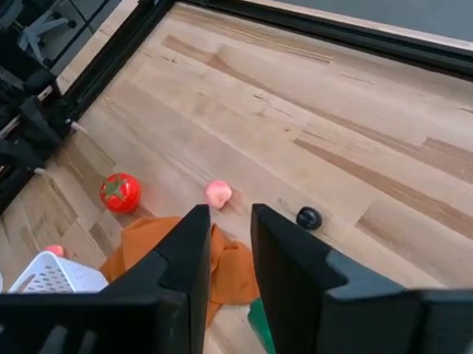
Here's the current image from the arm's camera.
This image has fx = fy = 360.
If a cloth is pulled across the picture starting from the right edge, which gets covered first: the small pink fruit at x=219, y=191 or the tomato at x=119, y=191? The small pink fruit
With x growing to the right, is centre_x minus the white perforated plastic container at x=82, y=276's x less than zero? No
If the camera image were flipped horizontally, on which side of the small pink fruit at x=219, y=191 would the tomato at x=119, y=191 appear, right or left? Right
